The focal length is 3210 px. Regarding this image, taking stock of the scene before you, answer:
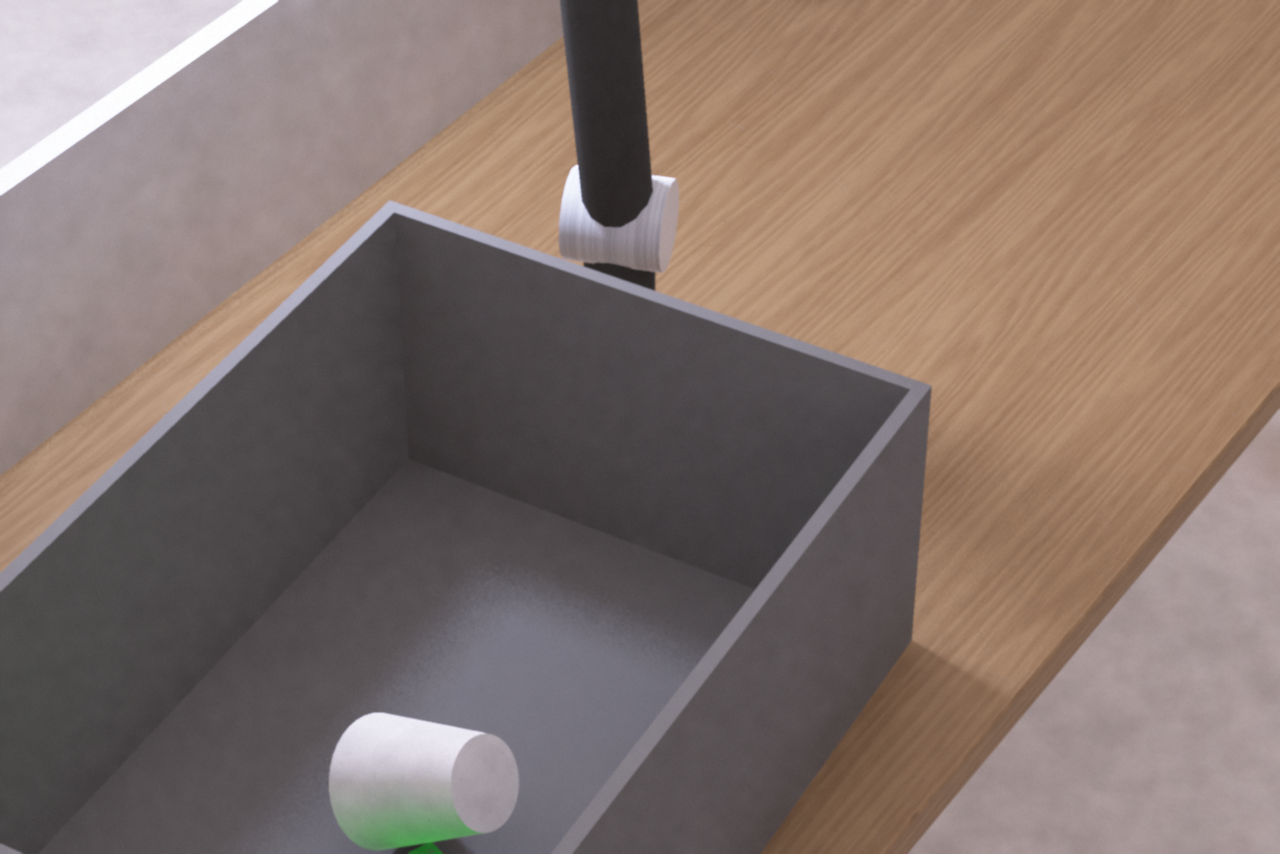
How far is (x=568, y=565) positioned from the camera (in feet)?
7.201

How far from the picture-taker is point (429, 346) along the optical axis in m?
2.200

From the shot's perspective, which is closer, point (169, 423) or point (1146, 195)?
point (169, 423)

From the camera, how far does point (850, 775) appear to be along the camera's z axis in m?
2.049

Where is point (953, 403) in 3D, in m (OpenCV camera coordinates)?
(0.228, -0.017, 2.333)

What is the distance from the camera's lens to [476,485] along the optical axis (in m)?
2.258

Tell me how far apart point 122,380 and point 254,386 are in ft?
1.092

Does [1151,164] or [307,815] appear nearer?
[307,815]

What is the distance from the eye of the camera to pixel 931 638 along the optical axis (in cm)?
214.5

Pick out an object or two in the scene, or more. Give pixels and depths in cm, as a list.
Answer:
- cup [419,782]: 191.9 cm

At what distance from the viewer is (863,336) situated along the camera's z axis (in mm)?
2393

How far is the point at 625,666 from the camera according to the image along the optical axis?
2.120 meters

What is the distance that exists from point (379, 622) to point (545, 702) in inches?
5.34

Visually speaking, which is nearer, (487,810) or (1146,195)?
(487,810)

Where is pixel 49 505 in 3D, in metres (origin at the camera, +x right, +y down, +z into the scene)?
(-0.413, 0.055, 2.246)

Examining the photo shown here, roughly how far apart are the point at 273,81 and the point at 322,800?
603 millimetres

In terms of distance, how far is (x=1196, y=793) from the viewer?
3125 mm

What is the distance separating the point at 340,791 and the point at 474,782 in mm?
88
